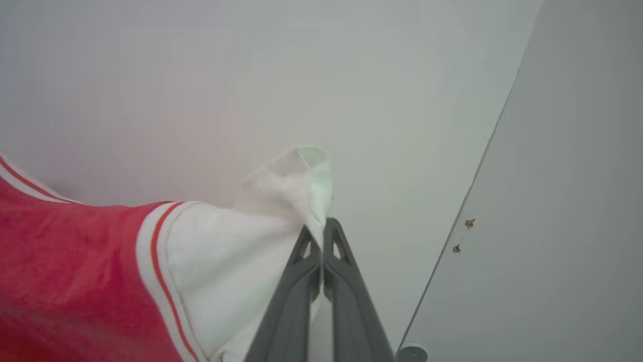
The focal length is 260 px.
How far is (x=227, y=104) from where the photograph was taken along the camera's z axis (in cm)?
24.0

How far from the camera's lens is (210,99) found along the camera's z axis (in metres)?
0.24

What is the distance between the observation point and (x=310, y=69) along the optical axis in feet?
0.78

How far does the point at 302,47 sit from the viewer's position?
9.28 inches

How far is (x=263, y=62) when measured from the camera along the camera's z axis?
0.24 m

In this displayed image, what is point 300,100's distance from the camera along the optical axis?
9.43 inches

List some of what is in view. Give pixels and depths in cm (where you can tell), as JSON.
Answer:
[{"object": "greyer panel", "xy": [585, 202]}, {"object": "pale wall", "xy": [247, 72], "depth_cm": 23.6}, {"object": "garment", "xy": [65, 264]}, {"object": "small round grey fitting", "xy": [412, 354]}]

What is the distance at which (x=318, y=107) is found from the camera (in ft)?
0.79

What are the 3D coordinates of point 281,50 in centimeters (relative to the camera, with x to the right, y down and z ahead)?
(-3.7, -12.1, 23.5)

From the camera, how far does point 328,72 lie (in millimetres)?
236
